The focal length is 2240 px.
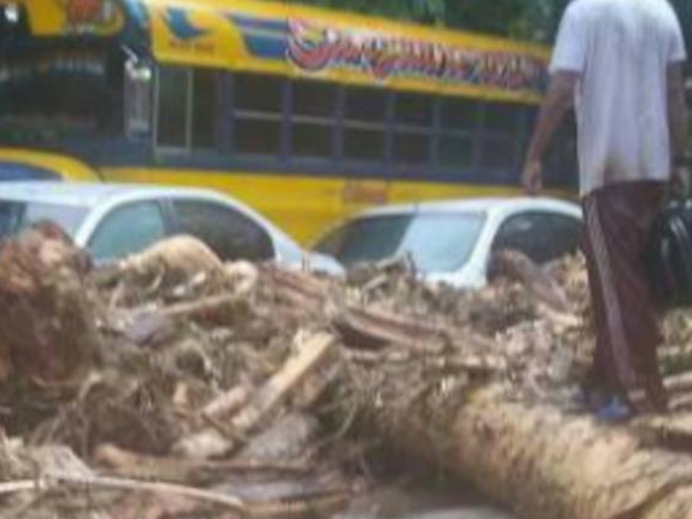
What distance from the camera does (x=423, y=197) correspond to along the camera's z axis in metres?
19.6

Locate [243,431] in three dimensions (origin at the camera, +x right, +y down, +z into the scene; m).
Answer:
(-0.37, 0.63, 8.16)

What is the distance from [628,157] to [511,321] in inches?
87.8

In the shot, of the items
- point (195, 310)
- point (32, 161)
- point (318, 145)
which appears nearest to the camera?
point (195, 310)

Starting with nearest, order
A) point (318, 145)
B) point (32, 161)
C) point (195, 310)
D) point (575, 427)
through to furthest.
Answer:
point (575, 427)
point (195, 310)
point (32, 161)
point (318, 145)

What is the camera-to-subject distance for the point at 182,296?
9736 millimetres

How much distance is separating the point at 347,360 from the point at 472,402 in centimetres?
88

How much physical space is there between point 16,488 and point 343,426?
2.24 meters

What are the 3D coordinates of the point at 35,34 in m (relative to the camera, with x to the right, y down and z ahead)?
(-2.21, -1.61, 15.82)

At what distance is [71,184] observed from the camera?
12790 mm

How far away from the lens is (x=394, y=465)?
28.0ft

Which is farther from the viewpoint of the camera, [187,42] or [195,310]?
[187,42]

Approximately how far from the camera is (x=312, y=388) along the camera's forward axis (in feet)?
28.4

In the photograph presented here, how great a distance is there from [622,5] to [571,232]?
730 centimetres

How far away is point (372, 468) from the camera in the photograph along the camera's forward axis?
27.9 feet

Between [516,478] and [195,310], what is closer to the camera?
[516,478]

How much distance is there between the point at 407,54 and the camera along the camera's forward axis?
63.5 feet

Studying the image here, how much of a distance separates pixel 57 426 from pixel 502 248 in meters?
6.80

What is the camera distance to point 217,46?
16562mm

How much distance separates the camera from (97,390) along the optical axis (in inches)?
310

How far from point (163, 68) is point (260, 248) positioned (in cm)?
322

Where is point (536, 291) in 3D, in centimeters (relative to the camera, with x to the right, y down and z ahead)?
(88, 15, 1046)

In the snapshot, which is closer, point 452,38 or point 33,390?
point 33,390
